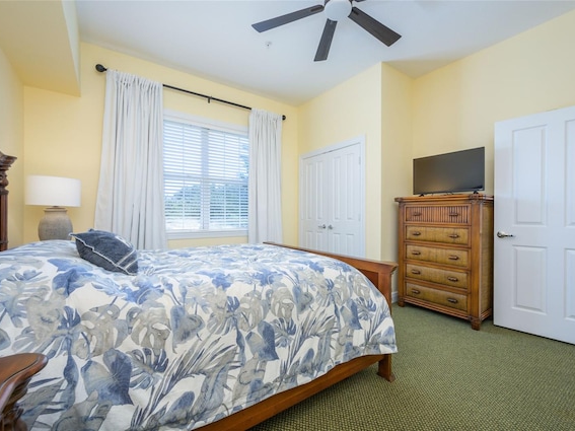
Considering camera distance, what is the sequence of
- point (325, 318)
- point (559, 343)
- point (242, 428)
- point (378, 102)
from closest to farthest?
point (242, 428), point (325, 318), point (559, 343), point (378, 102)

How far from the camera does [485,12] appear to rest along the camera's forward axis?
227 cm

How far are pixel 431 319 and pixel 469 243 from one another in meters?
0.85

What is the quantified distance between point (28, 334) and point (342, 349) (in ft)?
4.32

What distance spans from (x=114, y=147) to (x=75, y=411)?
8.71 ft

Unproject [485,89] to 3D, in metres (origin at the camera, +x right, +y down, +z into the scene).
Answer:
(2.16, -1.37, 2.77)

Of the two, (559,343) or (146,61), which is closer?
(559,343)

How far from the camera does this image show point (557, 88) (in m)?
2.31

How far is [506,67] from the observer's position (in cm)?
261

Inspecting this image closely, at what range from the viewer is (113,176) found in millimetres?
2789

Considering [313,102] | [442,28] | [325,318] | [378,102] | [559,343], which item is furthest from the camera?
[313,102]

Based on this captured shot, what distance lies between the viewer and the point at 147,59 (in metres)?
3.03

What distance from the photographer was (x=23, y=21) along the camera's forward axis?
171 cm

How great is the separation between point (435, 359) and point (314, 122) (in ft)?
11.0

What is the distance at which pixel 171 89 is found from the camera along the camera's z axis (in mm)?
3203

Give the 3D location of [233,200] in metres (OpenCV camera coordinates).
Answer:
(-0.77, -0.22, 3.75)

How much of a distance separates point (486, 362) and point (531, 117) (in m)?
2.12

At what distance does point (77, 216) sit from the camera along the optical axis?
2741 mm

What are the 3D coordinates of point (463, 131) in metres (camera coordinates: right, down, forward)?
(2.04, -0.97, 2.93)

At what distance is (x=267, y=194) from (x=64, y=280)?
118 inches

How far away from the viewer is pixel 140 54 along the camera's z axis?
2.94 metres

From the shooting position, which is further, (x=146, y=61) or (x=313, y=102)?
(x=313, y=102)
